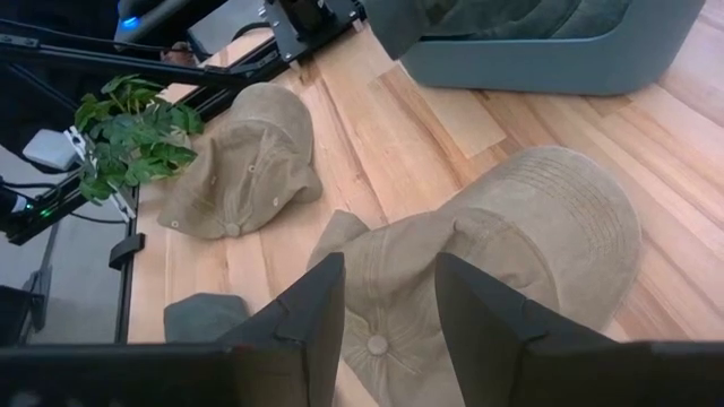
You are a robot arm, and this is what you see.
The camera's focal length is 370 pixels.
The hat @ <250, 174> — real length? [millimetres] 194
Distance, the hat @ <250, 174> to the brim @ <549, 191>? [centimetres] 29.5
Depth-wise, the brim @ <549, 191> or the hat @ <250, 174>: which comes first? brim
